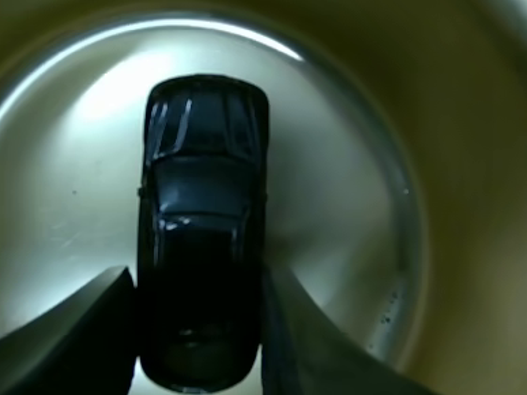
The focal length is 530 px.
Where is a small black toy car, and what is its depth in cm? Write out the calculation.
Position in the image: (203, 222)
Edge pixels: (196, 393), (206, 77)
Span in pixels = √((206 − 196)² + (393 − 77)²) = 316 px
Real span ≈ 6.6 cm
Distance = focal length × real span / span in pixels = 530 × 6.6 / 316 = 11.1 cm
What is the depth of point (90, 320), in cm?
8.9
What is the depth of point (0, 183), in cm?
14.1
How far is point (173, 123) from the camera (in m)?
0.11
